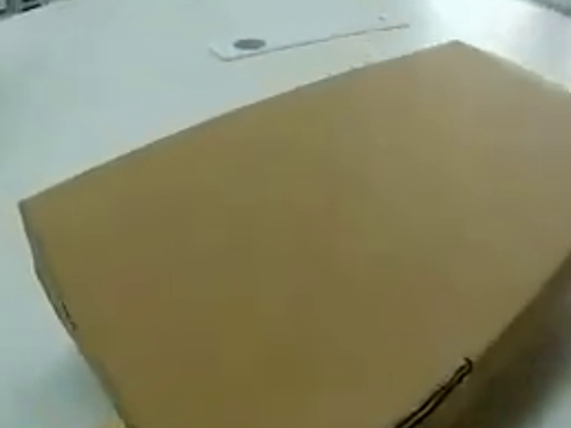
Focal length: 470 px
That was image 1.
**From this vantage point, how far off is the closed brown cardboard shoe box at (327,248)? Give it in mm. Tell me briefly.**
Roughly 140 millimeters from the viewpoint.

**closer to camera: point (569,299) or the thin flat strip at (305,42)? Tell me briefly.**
point (569,299)

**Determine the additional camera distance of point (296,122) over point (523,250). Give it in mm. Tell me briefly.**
53 millimeters more distance.

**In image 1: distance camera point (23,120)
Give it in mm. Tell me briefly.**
Somewhere near 426 millimeters.

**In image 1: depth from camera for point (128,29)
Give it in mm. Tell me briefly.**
Maybe 630 millimeters.

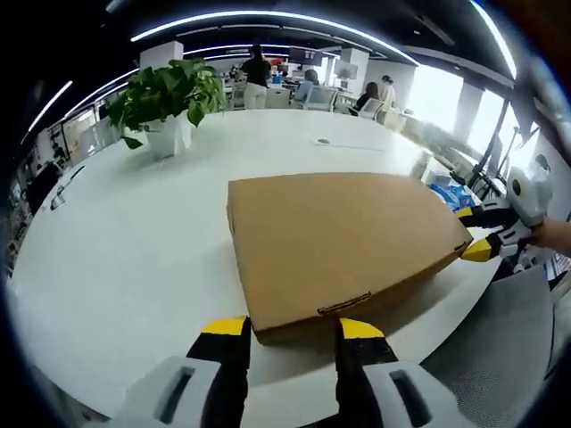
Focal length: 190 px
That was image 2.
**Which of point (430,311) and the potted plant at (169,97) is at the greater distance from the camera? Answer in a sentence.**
My answer is the potted plant at (169,97).

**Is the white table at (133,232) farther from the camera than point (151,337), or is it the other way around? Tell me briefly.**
Probably the white table at (133,232).

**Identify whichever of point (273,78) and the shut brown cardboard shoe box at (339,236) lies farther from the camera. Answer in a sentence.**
That's point (273,78).

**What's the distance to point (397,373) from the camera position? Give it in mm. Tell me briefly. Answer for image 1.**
About 108 millimeters from the camera.

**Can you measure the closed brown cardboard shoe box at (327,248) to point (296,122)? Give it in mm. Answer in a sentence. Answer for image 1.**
That's roughly 73 millimeters.

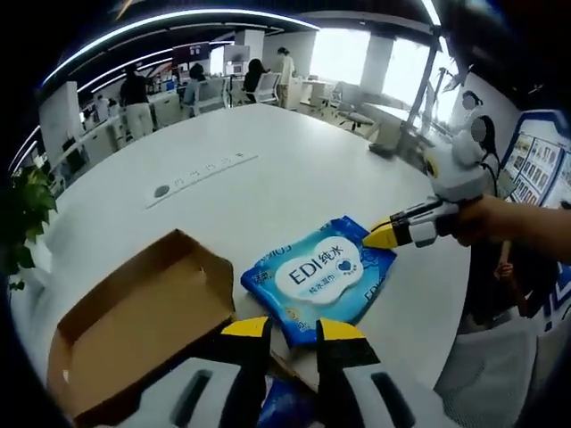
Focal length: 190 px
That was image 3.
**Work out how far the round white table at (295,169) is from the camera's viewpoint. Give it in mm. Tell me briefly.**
Estimated at 412 millimeters.

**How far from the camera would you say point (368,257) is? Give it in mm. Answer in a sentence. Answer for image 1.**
It's about 137 millimeters away.

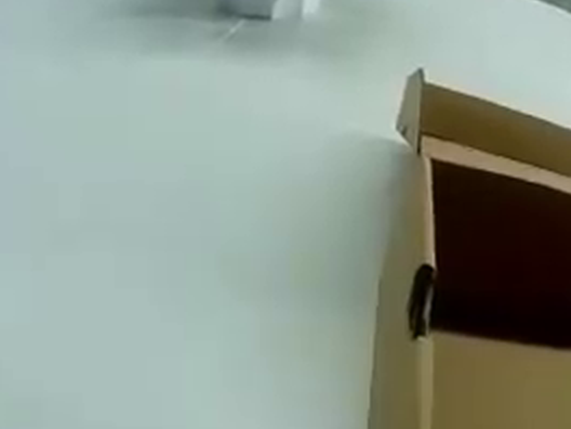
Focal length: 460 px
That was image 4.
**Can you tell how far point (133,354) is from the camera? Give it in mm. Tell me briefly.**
Roughly 216 millimeters.

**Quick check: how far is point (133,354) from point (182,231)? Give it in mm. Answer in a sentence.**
It comes to 85 millimeters.

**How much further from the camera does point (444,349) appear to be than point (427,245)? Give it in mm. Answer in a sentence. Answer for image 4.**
I'd say 74 millimeters.

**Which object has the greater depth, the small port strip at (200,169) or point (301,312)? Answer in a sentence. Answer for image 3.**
The small port strip at (200,169) is farther.

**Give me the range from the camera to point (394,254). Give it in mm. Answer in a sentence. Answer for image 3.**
Its depth is about 225 millimeters.

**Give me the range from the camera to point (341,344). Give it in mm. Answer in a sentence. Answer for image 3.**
It's 79 millimeters away.

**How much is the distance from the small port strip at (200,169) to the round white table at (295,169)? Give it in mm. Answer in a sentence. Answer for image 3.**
I'd say 225 millimeters.

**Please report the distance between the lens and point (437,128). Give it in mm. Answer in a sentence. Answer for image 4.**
It's 328 millimeters away.

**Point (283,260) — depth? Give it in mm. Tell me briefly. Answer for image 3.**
About 219 millimeters from the camera.

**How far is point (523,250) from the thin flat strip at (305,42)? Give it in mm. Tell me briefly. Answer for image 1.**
472 millimeters

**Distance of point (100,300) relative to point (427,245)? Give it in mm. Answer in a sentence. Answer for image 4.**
That's roughly 182 millimeters.

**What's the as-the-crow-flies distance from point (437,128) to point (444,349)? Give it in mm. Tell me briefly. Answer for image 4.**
About 178 millimeters, straight-line.

